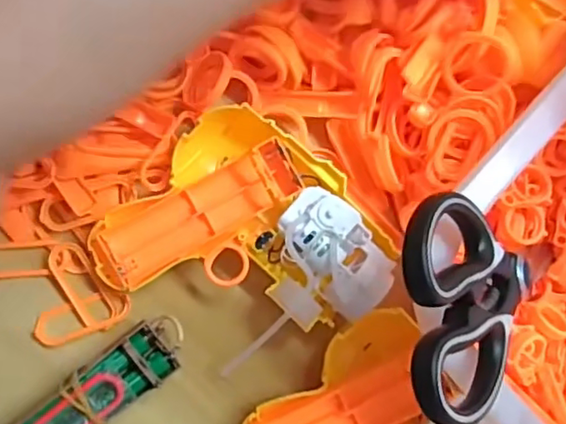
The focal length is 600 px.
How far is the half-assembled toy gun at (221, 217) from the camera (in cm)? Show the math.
Endpoints: (184, 133), (368, 312)
Physical size: about 14.0 cm
Size in pixels = sqrt((368 - 184)^2 + (312 - 133)^2) = 257 px
Depth = focal length * physical size / size in pixels = 600 * 14.0 / 257 = 32.7 cm
